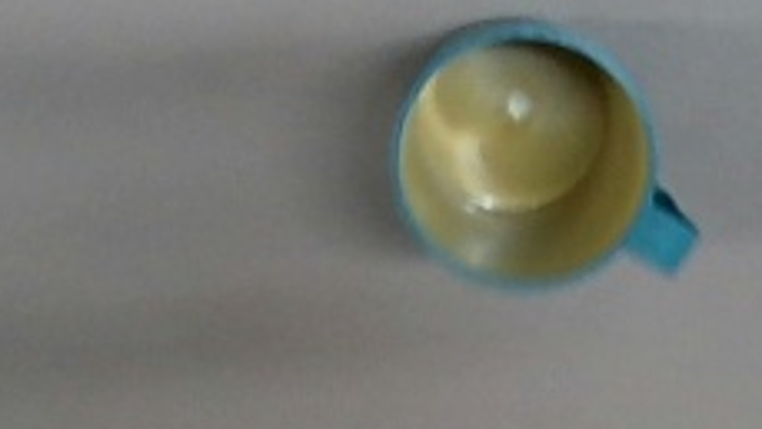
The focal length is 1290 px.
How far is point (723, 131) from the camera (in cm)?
49.3
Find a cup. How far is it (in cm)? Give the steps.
Position in the image: (520, 141)
Endpoints: (393, 170), (654, 137)
Span in pixels = √((654 - 393)² + (170 - 137)²) = 263 px
Physical span ≈ 9.6 cm
Depth = focal length · physical span / span in pixels = 1290 · 9.6 / 263 = 47.1 cm
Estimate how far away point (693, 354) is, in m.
0.51
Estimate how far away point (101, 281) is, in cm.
50.6
